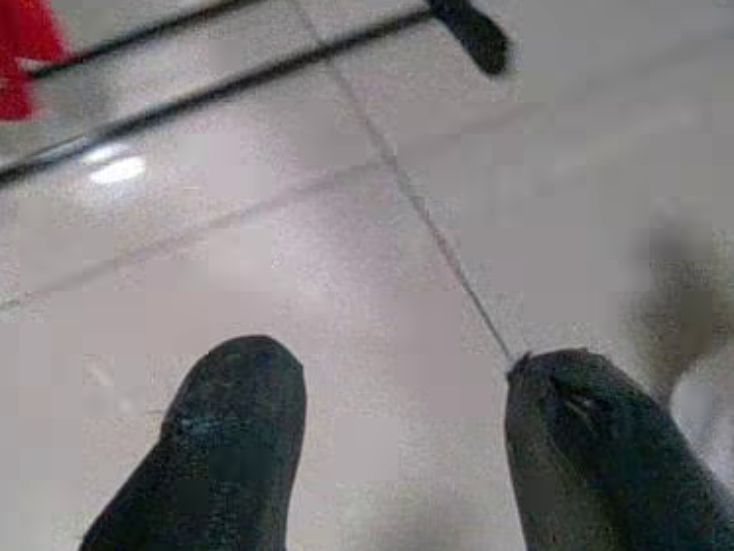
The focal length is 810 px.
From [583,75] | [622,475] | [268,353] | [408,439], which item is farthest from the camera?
[583,75]

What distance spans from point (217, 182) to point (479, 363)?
13.96 inches

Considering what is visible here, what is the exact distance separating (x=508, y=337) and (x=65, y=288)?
0.465 metres

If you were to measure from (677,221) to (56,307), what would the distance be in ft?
2.175

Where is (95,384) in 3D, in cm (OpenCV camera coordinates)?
(-27.2, 11.0, 78.1)

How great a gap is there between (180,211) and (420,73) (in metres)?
0.334

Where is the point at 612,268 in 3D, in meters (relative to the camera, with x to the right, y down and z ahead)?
(0.255, -0.006, 0.837)

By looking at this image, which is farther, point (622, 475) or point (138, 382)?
point (138, 382)

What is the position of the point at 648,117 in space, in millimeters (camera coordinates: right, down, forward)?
(319, -179, 925)

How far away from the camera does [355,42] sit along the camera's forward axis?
0.998m

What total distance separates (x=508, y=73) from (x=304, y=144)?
262 millimetres

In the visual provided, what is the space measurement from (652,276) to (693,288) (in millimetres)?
42

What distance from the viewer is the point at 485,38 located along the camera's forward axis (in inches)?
38.04

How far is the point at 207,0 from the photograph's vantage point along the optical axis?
1.038 meters

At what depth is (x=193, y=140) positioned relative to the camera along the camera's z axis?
925 millimetres

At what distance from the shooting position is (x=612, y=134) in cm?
91.6

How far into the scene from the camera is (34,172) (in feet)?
2.956

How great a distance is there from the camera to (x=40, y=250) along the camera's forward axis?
33.64 inches

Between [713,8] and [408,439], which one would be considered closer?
[408,439]

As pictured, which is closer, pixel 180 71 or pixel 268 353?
pixel 268 353

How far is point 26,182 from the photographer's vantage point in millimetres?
898

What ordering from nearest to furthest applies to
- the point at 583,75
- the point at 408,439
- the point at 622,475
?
the point at 622,475, the point at 408,439, the point at 583,75

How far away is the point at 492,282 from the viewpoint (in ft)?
2.736
